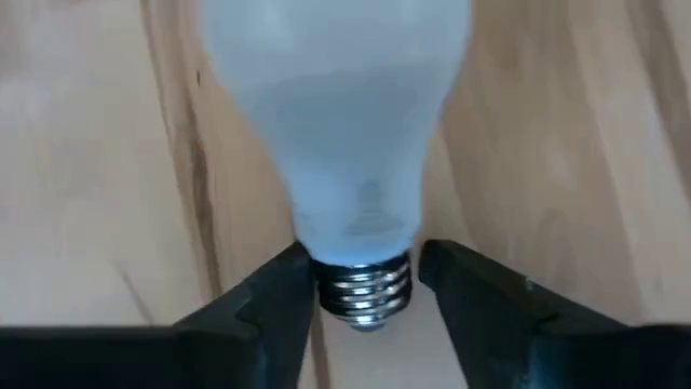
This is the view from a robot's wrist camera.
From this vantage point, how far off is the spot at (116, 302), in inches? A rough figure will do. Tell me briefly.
In this image, the depth of the spot at (116, 302) is roughly 5 in.

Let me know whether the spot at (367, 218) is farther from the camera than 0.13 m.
no

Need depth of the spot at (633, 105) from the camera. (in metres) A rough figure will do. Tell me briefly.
The z-distance from the camera to the spot at (633, 105) is 0.11 m.

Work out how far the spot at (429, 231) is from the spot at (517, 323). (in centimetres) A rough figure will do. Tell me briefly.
From the spot at (429, 231) to the spot at (517, 323) it is 5 cm.

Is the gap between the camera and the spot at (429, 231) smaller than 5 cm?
no

